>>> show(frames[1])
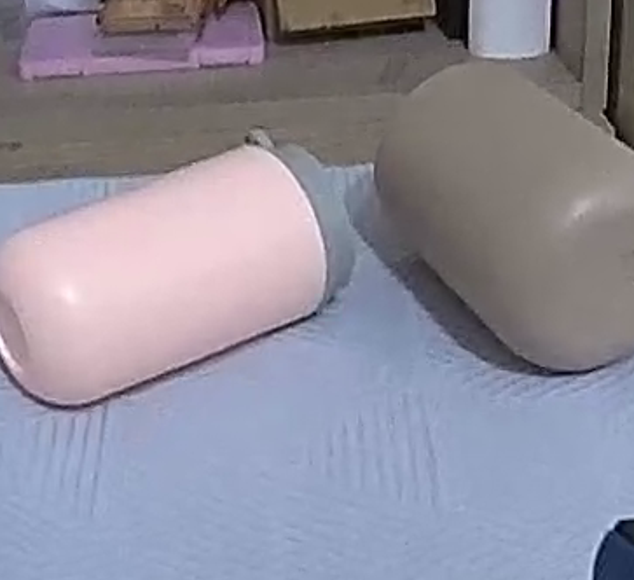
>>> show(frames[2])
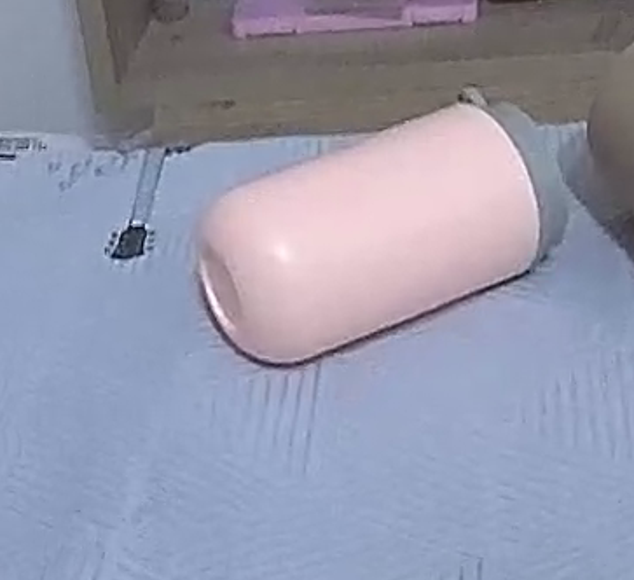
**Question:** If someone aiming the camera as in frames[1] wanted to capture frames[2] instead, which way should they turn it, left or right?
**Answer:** left

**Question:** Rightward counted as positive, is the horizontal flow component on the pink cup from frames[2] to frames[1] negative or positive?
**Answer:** negative

